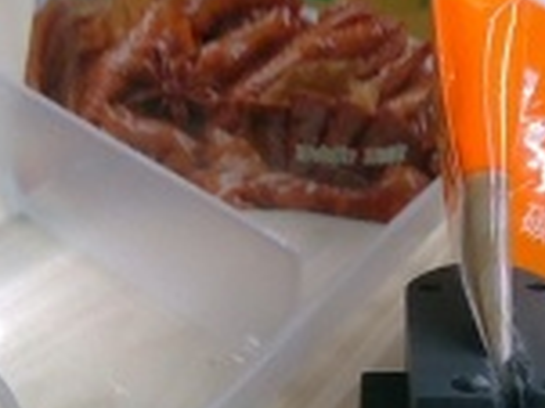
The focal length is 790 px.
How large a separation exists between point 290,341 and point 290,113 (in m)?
0.099

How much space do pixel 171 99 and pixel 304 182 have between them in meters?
0.059

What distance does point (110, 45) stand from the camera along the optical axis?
0.281m

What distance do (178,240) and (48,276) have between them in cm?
6.3

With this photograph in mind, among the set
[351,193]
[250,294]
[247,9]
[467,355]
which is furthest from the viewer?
[351,193]

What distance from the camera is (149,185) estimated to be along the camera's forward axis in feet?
0.811

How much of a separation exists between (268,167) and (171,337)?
0.076 meters

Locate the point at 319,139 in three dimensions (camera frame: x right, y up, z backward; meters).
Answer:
(0.018, 0.024, -0.297)

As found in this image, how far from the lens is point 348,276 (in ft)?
0.785

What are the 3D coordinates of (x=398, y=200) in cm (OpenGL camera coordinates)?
(5.1, 0.1, -31.4)

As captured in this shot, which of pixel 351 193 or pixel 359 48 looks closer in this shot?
pixel 359 48

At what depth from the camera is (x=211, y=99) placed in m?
0.290

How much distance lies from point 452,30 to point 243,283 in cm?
15.9

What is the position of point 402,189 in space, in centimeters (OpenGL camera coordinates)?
(5.2, 0.6, -31.0)

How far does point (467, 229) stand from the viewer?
9.2 cm

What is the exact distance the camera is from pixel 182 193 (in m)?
0.238

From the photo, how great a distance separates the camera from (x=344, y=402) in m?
0.260

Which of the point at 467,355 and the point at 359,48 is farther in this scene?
the point at 359,48

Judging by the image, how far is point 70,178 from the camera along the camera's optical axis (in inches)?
10.85

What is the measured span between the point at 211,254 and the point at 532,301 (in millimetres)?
153

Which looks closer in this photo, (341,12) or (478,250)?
(478,250)

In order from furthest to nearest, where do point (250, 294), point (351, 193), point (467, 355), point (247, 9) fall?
point (351, 193)
point (247, 9)
point (250, 294)
point (467, 355)

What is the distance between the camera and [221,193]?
31.6 centimetres
